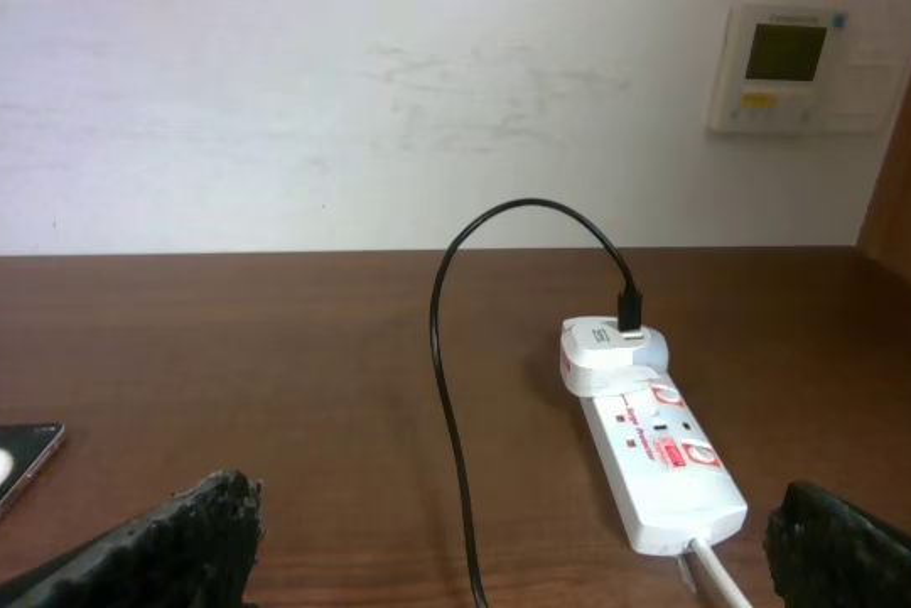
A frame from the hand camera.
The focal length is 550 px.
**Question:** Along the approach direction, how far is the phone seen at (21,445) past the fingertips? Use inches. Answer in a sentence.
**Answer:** Along the tool axis, the phone seen at (21,445) sits beyond the tool tip by 7.3 inches.

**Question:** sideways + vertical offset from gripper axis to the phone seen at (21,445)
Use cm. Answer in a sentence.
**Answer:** To line the gripper up with the phone seen at (21,445) in its own frame, it should move 30.0 centimetres left and 14.1 centimetres down.

